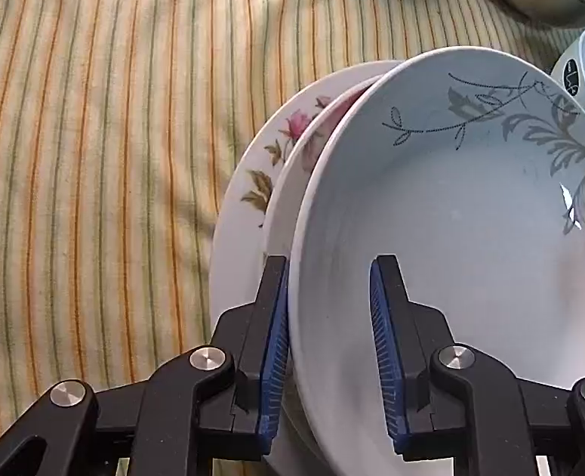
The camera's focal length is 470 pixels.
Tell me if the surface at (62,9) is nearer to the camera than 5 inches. no
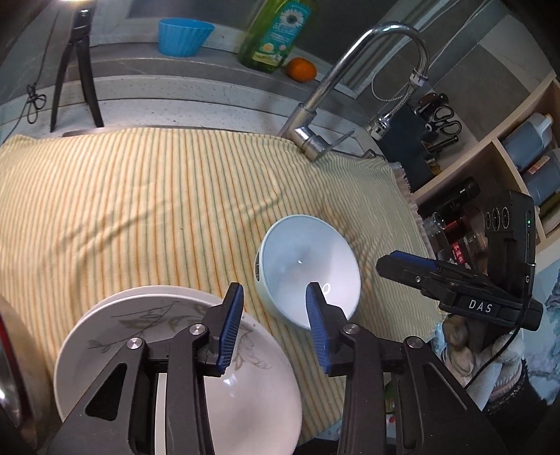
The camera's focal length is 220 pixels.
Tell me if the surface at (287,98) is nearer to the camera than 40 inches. yes
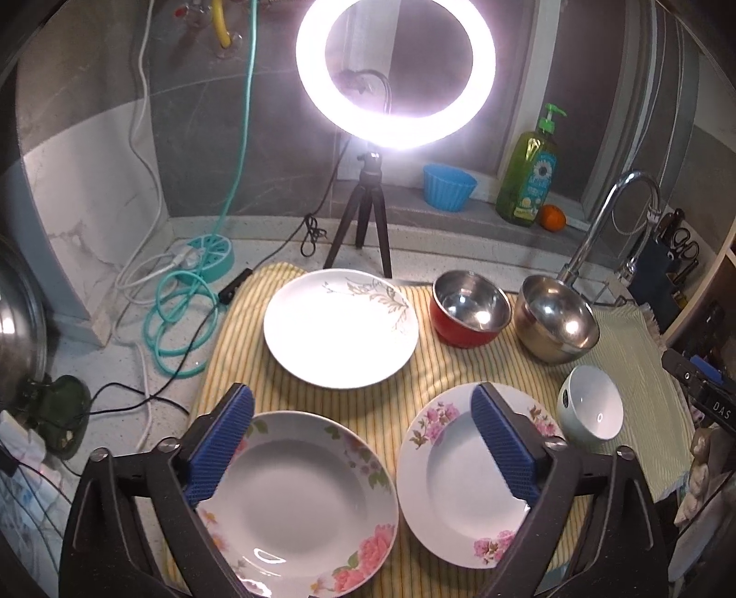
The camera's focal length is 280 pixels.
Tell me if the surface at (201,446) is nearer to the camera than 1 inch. no
